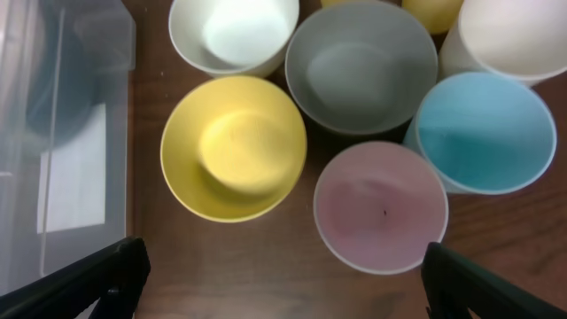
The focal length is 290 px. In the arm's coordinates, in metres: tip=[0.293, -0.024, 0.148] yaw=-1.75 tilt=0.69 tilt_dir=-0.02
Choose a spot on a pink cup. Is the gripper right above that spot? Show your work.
Pink cup: pixel (381, 204)
Where the gripper would land: (305, 245)
Offset right in the picture ≈ 0.065 m
Offset up in the picture ≈ 0.034 m
Picture right, in the arm's axes = (cos(yaw), sin(yaw)) = (cos(-1.75), sin(-1.75)) = (-0.178, -0.984)
Picture up, in the arm's axes = (-sin(yaw), cos(yaw)) = (0.984, -0.178)
Move = offset right × picture right + offset up × picture up = 0.065 × (-0.178, -0.984) + 0.034 × (0.984, -0.178) = (0.022, -0.070) m
Target = tip + move = (0.293, -0.024) + (0.022, -0.070) = (0.315, -0.094) m
Length of the move = √(0.022² + (-0.070)²) = 0.073 m
Lined up (within 0.02 m)? 0.073 ≥ 0.02, so no
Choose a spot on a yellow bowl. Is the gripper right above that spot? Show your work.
Yellow bowl: pixel (235, 140)
Where the gripper would land: (305, 245)
Offset right in the picture ≈ -0.065 m
Offset up in the picture ≈ 0.095 m
Picture right, in the arm's axes = (cos(yaw), sin(yaw)) = (cos(-1.75), sin(-1.75)) = (-0.178, -0.984)
Picture up, in the arm's axes = (-sin(yaw), cos(yaw)) = (0.984, -0.178)
Move = offset right × picture right + offset up × picture up = -0.065 × (-0.178, -0.984) + 0.095 × (0.984, -0.178) = (0.105, 0.047) m
Target = tip + move = (0.293, -0.024) + (0.105, 0.047) = (0.398, 0.023) m
Length of the move = √(0.105² + 0.047²) = 0.115 m
Lined up (within 0.02 m)? 0.115 ≥ 0.02, so no
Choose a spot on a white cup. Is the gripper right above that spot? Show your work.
White cup: pixel (229, 34)
Where the gripper would land: (305, 245)
Offset right in the picture ≈ -0.076 m
Offset up in the picture ≈ 0.212 m
Picture right, in the arm's axes = (cos(yaw), sin(yaw)) = (cos(-1.75), sin(-1.75)) = (-0.178, -0.984)
Picture up, in the arm's axes = (-sin(yaw), cos(yaw)) = (0.984, -0.178)
Move = offset right × picture right + offset up × picture up = -0.076 × (-0.178, -0.984) + 0.212 × (0.984, -0.178) = (0.222, 0.037) m
Target = tip + move = (0.293, -0.024) + (0.222, 0.037) = (0.515, 0.013) m
Length of the move = √(0.222² + 0.037²) = 0.225 m
Lined up (within 0.02 m)? 0.225 ≥ 0.02, so no
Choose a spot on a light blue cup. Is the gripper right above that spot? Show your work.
Light blue cup: pixel (483, 133)
Where the gripper would land: (305, 245)
Offset right in the picture ≈ 0.139 m
Offset up in the picture ≈ 0.084 m
Picture right, in the arm's axes = (cos(yaw), sin(yaw)) = (cos(-1.75), sin(-1.75)) = (-0.178, -0.984)
Picture up, in the arm's axes = (-sin(yaw), cos(yaw)) = (0.984, -0.178)
Move = offset right × picture right + offset up × picture up = 0.139 × (-0.178, -0.984) + 0.084 × (0.984, -0.178) = (0.058, -0.152) m
Target = tip + move = (0.293, -0.024) + (0.058, -0.152) = (0.351, -0.176) m
Length of the move = √(0.058² + (-0.152)²) = 0.163 m
Lined up (within 0.02 m)? 0.163 ≥ 0.02, so no
